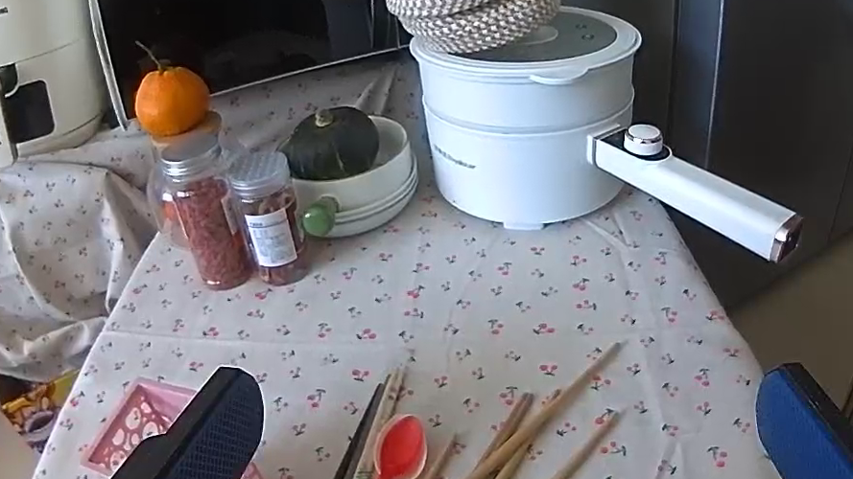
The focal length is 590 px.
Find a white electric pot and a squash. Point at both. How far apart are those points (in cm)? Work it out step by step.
White electric pot: at (533, 144), depth: about 54.7 cm
Squash: at (336, 144), depth: about 58.7 cm
Offset across the image: about 20.1 cm
Depth offset = 58.7 - 54.7 = 4.0 cm
Distance = sqrt(offset across the image^2 + depth offset^2) = sqrt(20.1^2 + 4.0^2) = 20.5 cm
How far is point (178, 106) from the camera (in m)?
0.53
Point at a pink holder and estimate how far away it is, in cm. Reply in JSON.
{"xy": [150, 407], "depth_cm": 31.2}
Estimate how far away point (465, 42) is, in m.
0.52
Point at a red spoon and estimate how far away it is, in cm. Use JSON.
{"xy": [400, 446], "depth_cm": 37.6}
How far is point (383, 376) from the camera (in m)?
0.45
